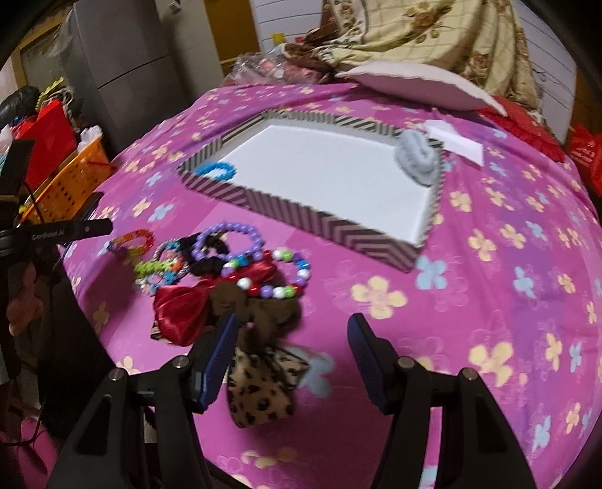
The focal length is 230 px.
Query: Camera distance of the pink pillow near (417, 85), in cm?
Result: about 36.4 centimeters
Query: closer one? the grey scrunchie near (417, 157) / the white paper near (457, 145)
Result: the grey scrunchie
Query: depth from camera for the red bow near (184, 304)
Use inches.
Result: about 5.8 inches
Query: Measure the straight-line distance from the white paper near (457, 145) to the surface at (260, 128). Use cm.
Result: about 36.7 centimeters
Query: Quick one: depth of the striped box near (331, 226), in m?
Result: about 0.197 meters
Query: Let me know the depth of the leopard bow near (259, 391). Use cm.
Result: about 12.7 centimeters
